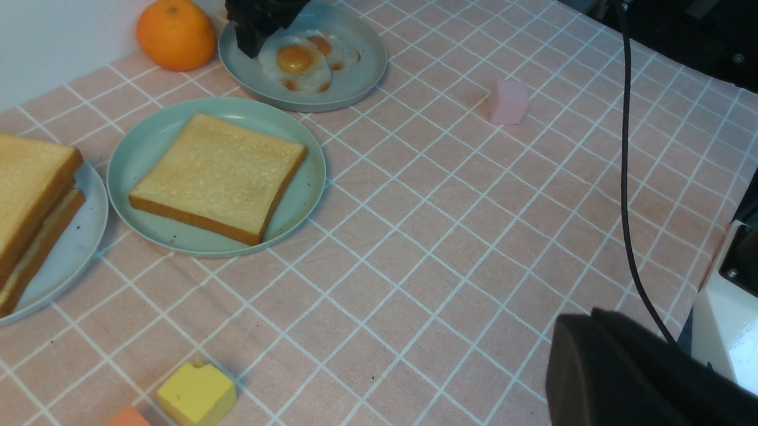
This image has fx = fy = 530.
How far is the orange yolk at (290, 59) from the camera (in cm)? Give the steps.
Physical span ≈ 3.8 cm
Edges: (277, 61), (311, 56)
Span in pixels = √((311 − 277)² + (61 − 56)²) = 34 px
Distance from the camera = focal length × physical span / span in pixels = 530 × 3.8 / 34 = 59.2 cm
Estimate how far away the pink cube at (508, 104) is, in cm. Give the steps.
Physical span ≈ 4.8 cm
Edges: (508, 80), (508, 124)
Span in pixels = 124 − 80 = 44 px
Distance from the camera = focal length × physical span / span in pixels = 530 × 4.8 / 44 = 57.8 cm
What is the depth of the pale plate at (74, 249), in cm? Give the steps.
Physical span ≈ 12.1 cm
Edges: (34, 312), (102, 181)
Span in pixels = √((102 − 34)² + (312 − 181)²) = 148 px
Distance from the camera = focal length × physical span / span in pixels = 530 × 12.1 / 148 = 43.3 cm
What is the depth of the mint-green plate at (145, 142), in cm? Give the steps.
Physical span ≈ 19.0 cm
Edges: (106, 177), (325, 177)
Span in pixels = 325 − 106 = 219 px
Distance from the camera = focal length × physical span / span in pixels = 530 × 19.0 / 219 = 46.0 cm
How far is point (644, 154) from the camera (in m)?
0.610
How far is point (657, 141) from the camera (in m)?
0.627
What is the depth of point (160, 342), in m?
0.404
